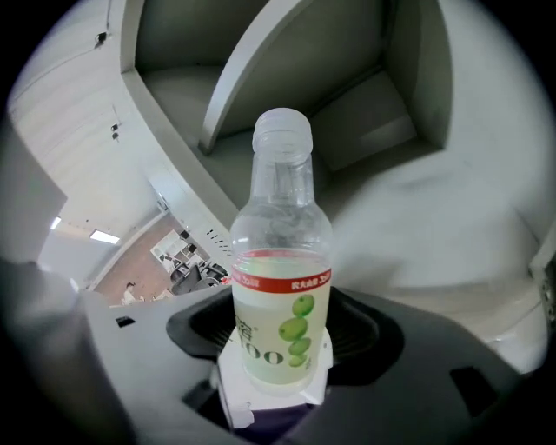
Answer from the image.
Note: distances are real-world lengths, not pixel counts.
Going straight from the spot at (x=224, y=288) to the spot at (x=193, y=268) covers seventy-five inches.
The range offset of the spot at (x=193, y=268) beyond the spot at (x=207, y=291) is fifty-six inches.
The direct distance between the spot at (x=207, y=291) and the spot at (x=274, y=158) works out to three inches.
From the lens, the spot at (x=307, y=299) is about two inches away.
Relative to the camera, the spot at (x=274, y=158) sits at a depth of three inches.
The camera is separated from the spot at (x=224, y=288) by three inches.
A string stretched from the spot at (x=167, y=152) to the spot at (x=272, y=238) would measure six inches.
